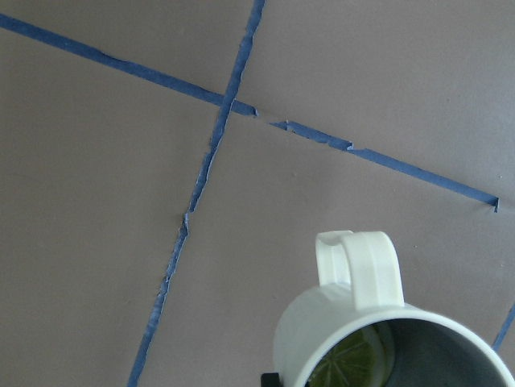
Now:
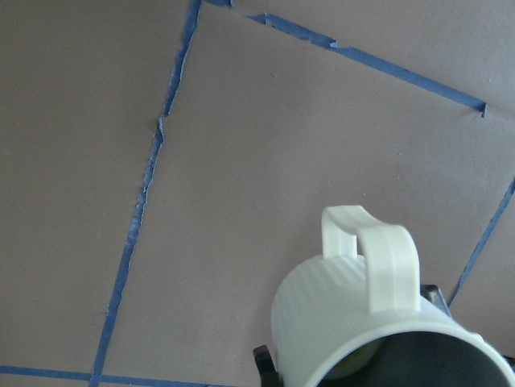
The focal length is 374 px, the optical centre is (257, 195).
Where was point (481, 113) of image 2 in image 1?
[494, 207]
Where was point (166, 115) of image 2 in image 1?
[191, 211]
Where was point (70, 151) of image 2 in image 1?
[100, 243]
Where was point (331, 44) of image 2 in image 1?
[347, 147]
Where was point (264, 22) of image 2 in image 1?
[285, 129]
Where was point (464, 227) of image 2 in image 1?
[483, 318]
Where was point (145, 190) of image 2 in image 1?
[167, 280]
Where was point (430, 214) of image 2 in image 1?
[448, 304]
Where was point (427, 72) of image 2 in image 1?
[440, 171]
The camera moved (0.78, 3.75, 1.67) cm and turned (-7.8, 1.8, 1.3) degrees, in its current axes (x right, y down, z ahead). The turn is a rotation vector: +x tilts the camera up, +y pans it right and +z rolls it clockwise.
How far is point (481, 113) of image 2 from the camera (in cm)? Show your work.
Same point in image 1: (494, 207)
Lens distortion: small
Without the rotation = (494, 207) rotated by (7.8, -1.8, -1.3) degrees = (479, 151)
Disparity in y = 151 − 113 = 38 px
Pixels from centre = 151 − 195 = -44 px
Depth = (focal length × move down − pixels from centre × move ahead) / disparity = (374 × 3.75 − (-44) × 1.67) / 38 = (1402.5 − (-73.48)) / 38 = 1475.98 / 38 = 38.8 cm
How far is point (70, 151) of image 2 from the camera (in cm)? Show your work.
Same point in image 1: (100, 243)
Lens distortion: small
Without the rotation = (100, 243) rotated by (7.8, -1.8, -1.3) degrees = (88, 196)
Disparity in y = 196 − 151 = 45 px
Pixels from centre = 196 − 195 = 1 px
Depth = (focal length × move down − pixels from centre × move ahead) / disparity = (374 × 3.75 − 1 × 1.67) / 45 = (1402.5 − 1.67) / 45 = 1400.83 / 45 = 31.1 cm
